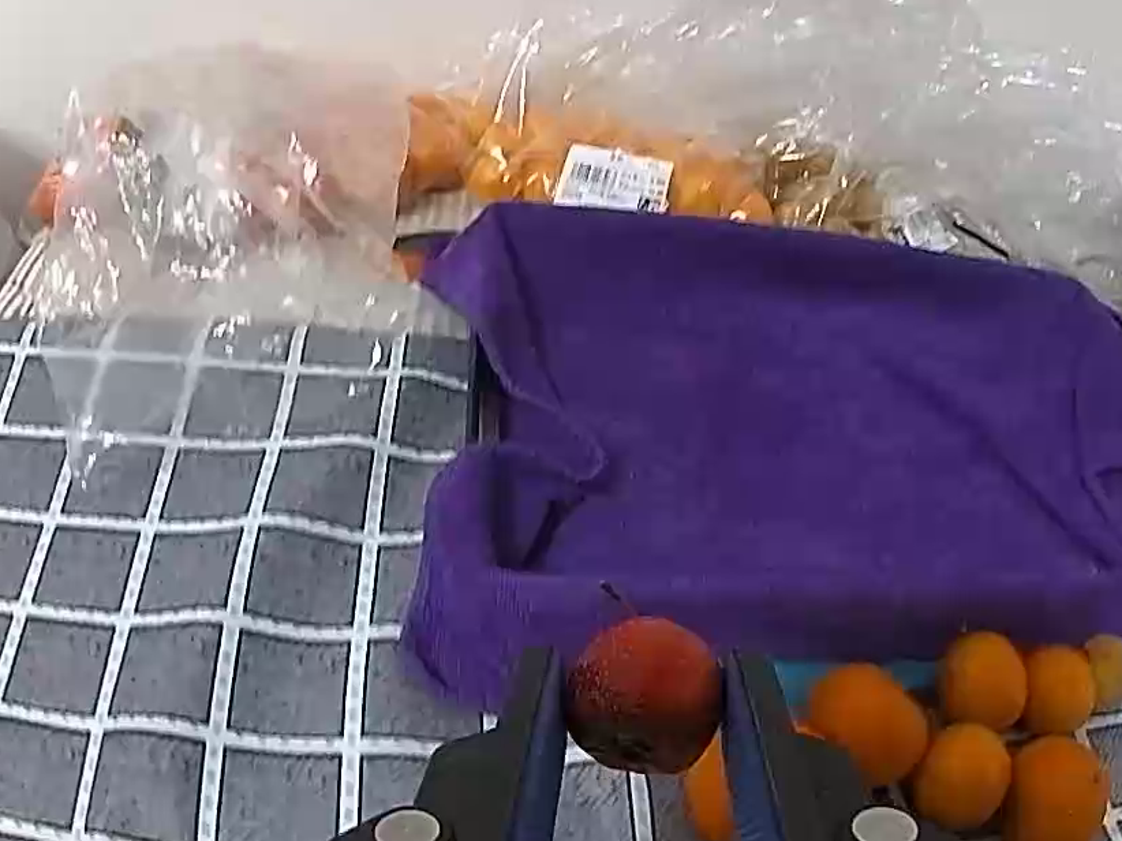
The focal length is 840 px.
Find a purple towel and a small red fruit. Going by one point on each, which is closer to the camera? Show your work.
Purple towel: pixel (801, 443), depth ≈ 34.1 cm
Small red fruit: pixel (642, 695), depth ≈ 11.1 cm
Compare the depths: 11.1 < 34.1
Closer: small red fruit
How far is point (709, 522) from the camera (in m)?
0.30
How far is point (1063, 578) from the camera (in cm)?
27.3
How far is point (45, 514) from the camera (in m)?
0.25
